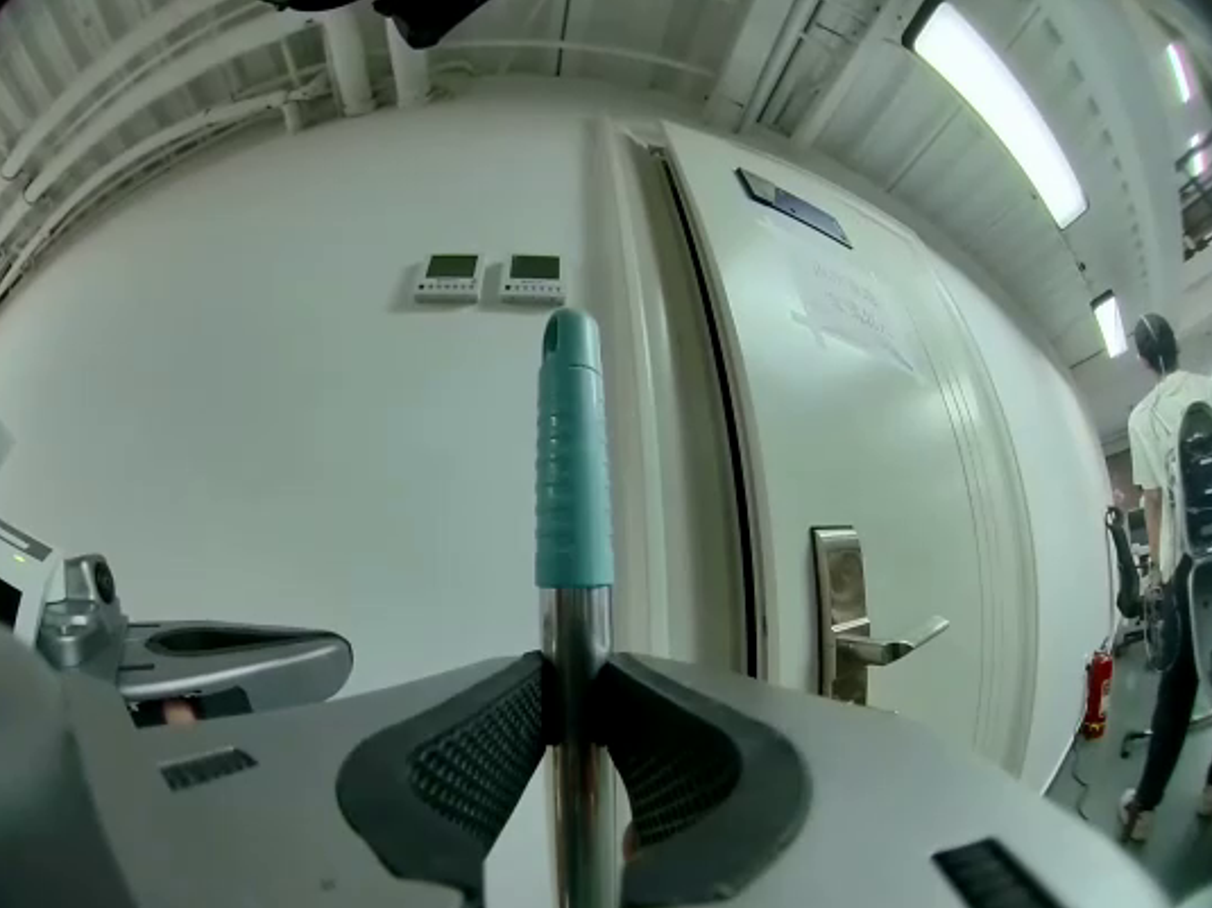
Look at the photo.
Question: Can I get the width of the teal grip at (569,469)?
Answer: The real-world width of the teal grip at (569,469) is close to 22 millimeters.

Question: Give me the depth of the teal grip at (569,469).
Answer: Relative to the camera, the teal grip at (569,469) sits at a depth of 107 millimeters.

